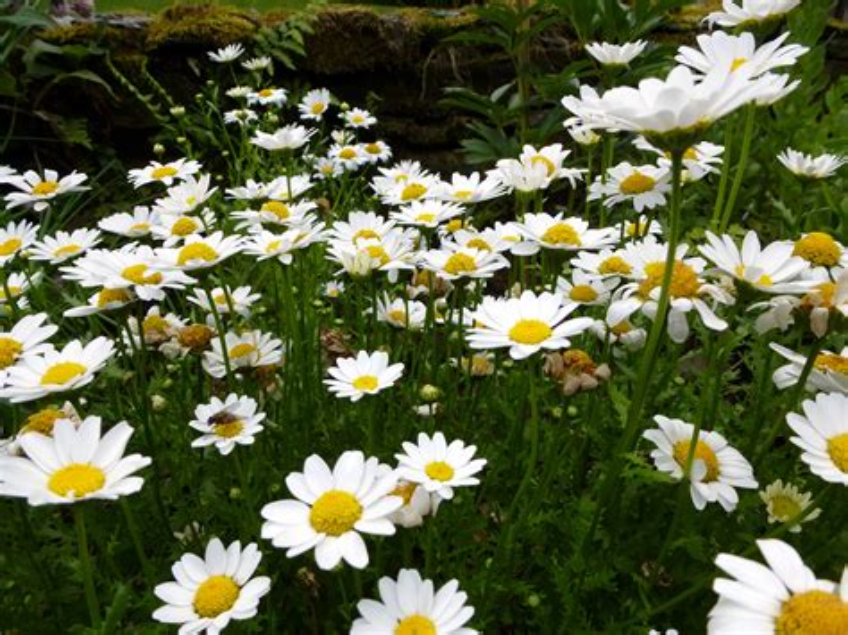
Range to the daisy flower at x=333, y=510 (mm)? 295 mm.
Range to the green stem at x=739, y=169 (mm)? 351 mm.
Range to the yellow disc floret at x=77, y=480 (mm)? 294 mm.
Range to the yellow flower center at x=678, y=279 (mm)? 329 mm.
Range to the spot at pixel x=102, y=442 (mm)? 304 mm.
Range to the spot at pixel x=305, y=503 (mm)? 308 mm.
